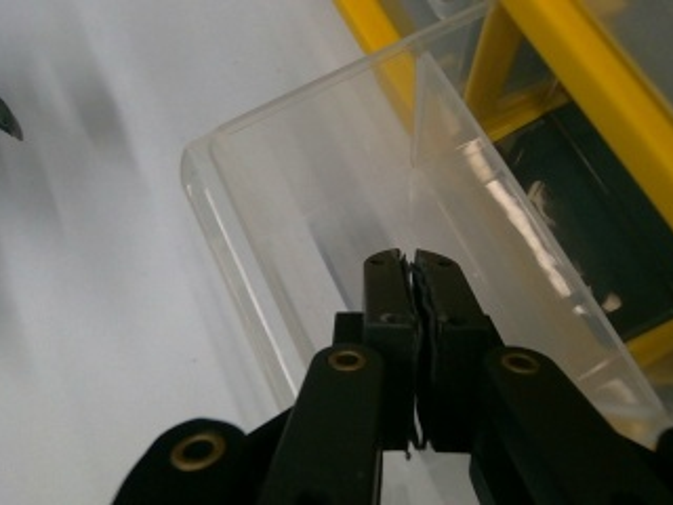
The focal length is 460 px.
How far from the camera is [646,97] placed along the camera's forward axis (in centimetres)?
9.9

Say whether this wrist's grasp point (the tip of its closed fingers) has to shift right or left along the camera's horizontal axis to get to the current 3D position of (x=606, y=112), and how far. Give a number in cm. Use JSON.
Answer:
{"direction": "right", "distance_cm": 4.9}

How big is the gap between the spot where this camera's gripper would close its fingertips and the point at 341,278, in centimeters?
10.6

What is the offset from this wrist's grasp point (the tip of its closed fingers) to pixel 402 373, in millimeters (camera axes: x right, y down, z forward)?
(-3, 12, -34)

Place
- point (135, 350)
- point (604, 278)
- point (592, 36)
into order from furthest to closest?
point (135, 350) > point (604, 278) > point (592, 36)

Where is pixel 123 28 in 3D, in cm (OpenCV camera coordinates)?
(-12.3, -12.9, 26.8)

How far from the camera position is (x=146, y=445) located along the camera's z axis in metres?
0.21

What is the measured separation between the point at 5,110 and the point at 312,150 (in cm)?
13.3

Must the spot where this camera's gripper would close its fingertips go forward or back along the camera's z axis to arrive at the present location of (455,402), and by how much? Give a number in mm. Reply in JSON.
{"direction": "back", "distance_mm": 35}

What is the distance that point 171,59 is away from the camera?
0.850 ft

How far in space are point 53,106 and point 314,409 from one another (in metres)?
0.27

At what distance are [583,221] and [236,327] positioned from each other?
0.16 meters

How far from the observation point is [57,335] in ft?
0.73

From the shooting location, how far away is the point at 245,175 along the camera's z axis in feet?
0.46

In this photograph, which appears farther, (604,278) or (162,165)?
(162,165)

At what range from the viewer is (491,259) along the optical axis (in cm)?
20.6

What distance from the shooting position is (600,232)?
0.19 metres

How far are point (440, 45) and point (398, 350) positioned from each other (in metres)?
0.10

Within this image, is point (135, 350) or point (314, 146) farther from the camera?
point (135, 350)

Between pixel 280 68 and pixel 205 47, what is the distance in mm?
47

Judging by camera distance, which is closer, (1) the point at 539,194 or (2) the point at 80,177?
(1) the point at 539,194

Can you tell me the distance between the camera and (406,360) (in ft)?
0.25

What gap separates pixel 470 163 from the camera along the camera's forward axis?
0.14 metres

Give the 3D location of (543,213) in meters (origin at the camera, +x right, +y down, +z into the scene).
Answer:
(0.092, -0.017, 0.197)

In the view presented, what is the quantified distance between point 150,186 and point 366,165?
112mm

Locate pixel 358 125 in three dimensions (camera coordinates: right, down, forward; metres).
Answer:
(0.008, -0.046, 0.163)

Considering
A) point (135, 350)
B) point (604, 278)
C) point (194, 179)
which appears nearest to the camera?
point (194, 179)
